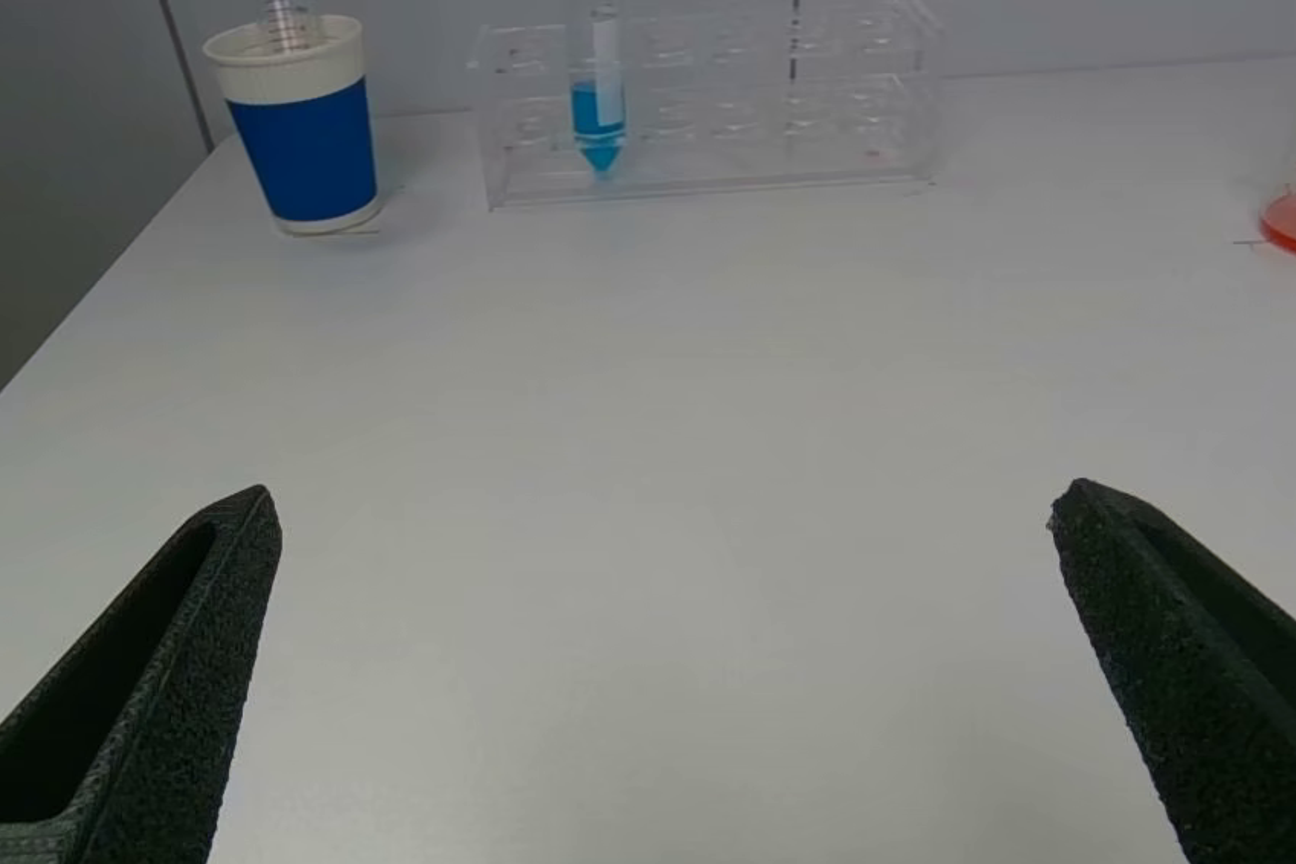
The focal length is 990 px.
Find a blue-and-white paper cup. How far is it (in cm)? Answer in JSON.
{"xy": [295, 93], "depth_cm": 46.7}
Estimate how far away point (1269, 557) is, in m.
0.290
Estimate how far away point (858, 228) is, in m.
0.476
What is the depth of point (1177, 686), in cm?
9.4
